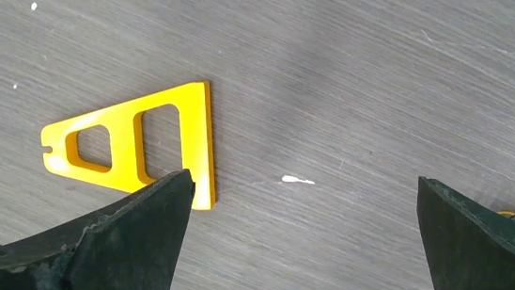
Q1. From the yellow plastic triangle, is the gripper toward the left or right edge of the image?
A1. right

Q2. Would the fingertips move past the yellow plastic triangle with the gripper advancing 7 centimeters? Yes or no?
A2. no

